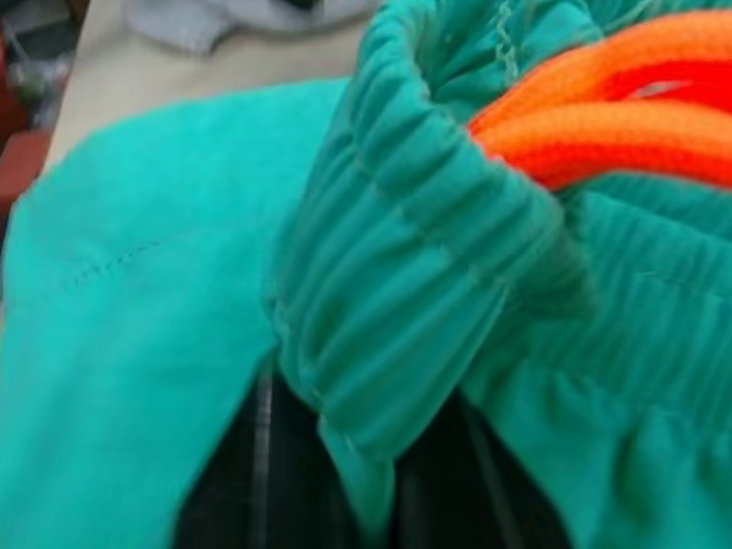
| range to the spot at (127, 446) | 9cm |
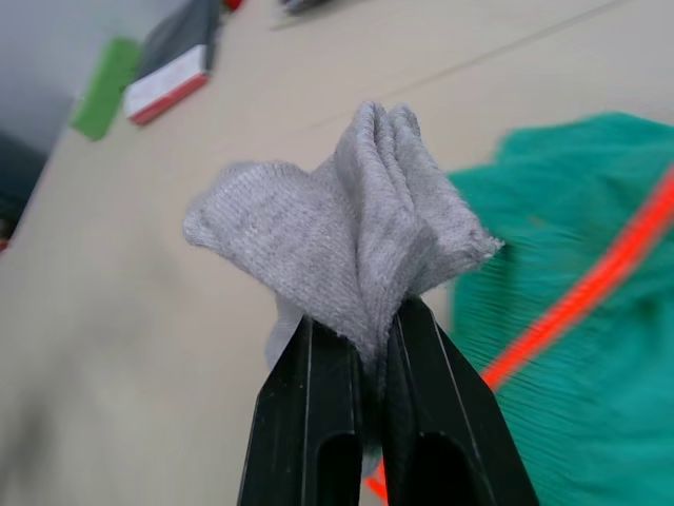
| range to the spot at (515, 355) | 17cm |
